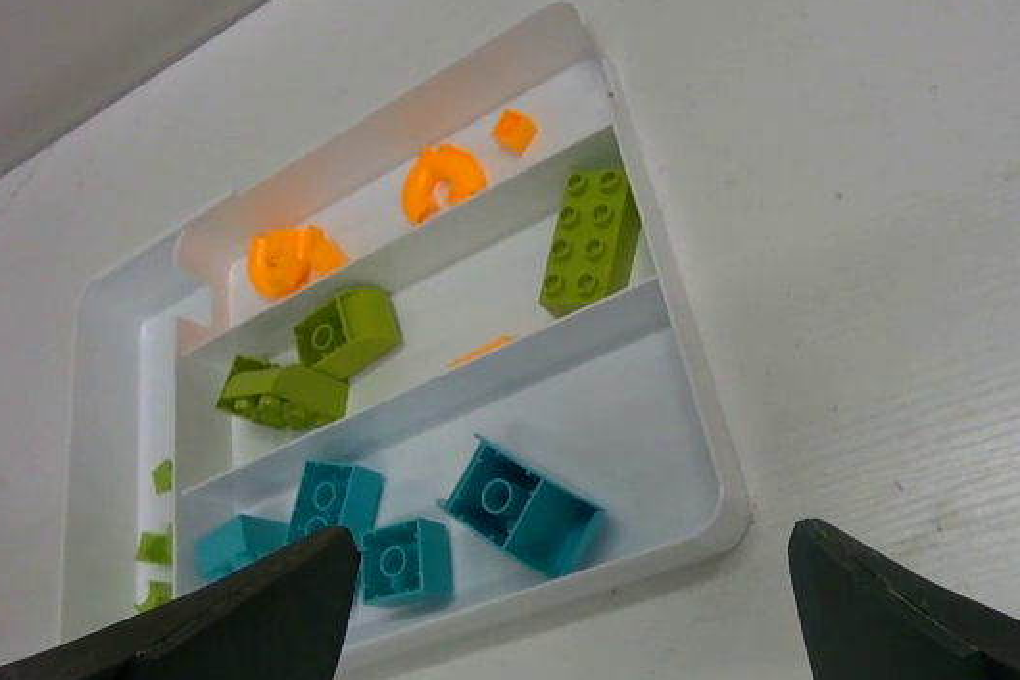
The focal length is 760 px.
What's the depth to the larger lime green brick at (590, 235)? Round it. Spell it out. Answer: Thirty-two centimetres
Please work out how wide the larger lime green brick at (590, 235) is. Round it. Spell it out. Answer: Four centimetres
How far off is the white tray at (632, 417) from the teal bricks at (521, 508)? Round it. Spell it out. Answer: Six centimetres
